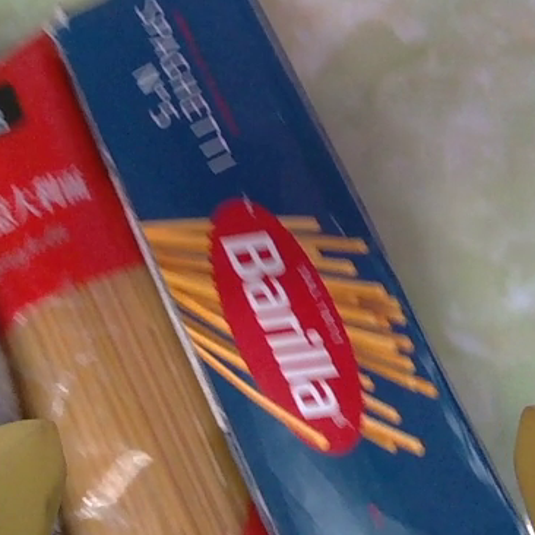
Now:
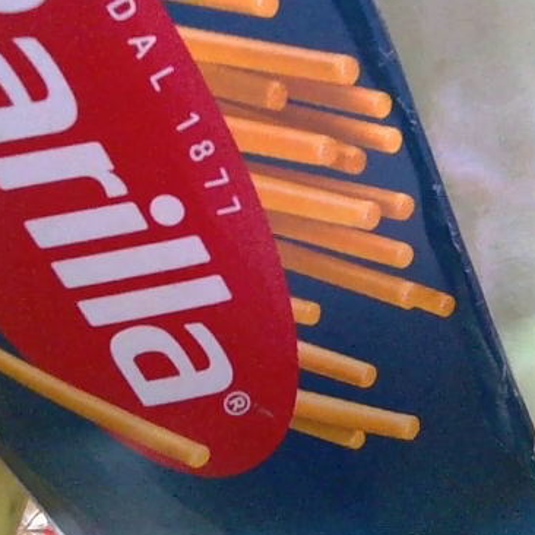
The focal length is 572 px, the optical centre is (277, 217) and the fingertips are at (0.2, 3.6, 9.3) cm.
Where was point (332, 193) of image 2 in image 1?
[378, 339]
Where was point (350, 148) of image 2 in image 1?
[384, 322]
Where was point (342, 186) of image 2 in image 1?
[382, 337]
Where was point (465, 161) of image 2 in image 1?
[464, 340]
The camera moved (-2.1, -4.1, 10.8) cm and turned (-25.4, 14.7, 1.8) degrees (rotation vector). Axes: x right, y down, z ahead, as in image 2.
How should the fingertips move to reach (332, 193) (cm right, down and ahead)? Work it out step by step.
In image 1: (378, 339)
Lens distortion: small
With the camera's turn undone = (378, 339) rotated by (25.4, -14.7, -1.8) degrees = (228, 79)
Shift in y = 79 − 193 = -114 px
Pixels from centre = 79 − 217 = -138 px
Depth = (focal length × move down − pixels from centre × move ahead) ÷ shift = (572 × (-4.1) − (-138) × 10.8) ÷ (-114) = (-2345.2 − (-1490.4)) ÷ (-114) = -854.8 ÷ (-114) = 7.5 cm
Right of the camera = (x − centre x) × depth ÷ focal length = (332 − 277) × 7.5 ÷ 572 = 0.7 cm
Down from the camera = (y − centre y) × depth ÷ focal length = (193 − 217) × 7.5 ÷ 572 = -0.3 cm
From the fingertips = (right, down, depth) − fingertips = (0.7, -0.3, 7.5) − (0.2, 3.6, 9.3) = (0.5, -3.9, -1.8) cm
Between the fingers? no
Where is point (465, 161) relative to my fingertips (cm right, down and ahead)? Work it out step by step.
In image 1: (464, 340)
Lens distortion: small
With the camera's turn undone = (464, 340) rotated by (25.4, -14.7, -1.8) degrees = (309, 78)
Shift in x = 309 − 465 = -156 px
Pixels from centre = 309 − 277 = 32 px
Depth = (focal length × move right − pixels from centre × move ahead) ÷ shift = (572 × (-2.1) − 32 × 10.8) ÷ (-156) = (-1201.2 − 345.6) ÷ (-156) = -1546.8 ÷ (-156) = 9.9 cm
Right of the camera = (x − centre x) × depth ÷ focal length = (465 − 277) × 9.9 ÷ 572 = 3.3 cm
Down from the camera = (y − centre y) × depth ÷ focal length = (161 − 217) × 9.9 ÷ 572 = -1.0 cm
From the fingertips = (right, down, depth) − fingertips = (3.3, -1.0, 9.9) − (0.2, 3.6, 9.3) = (3.1, -4.6, 0.6) cm
Between the fingers? no
